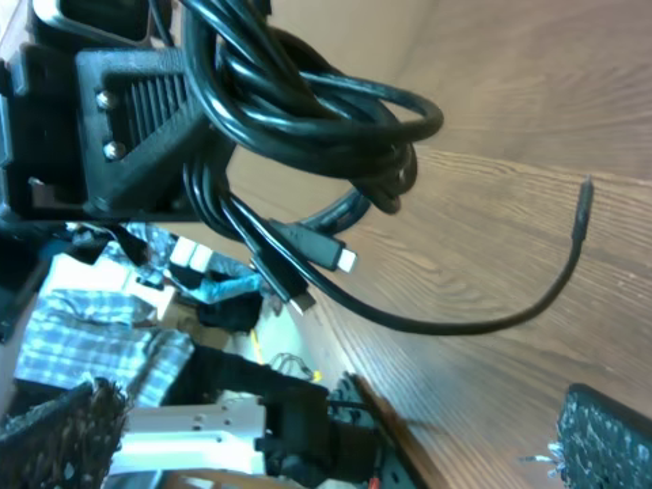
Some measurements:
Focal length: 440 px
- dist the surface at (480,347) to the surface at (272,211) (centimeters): 63.3
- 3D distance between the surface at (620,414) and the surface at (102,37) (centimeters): 22.7
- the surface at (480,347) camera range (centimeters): 47.0
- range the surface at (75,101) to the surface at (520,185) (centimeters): 47.0
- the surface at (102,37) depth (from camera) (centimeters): 19.6
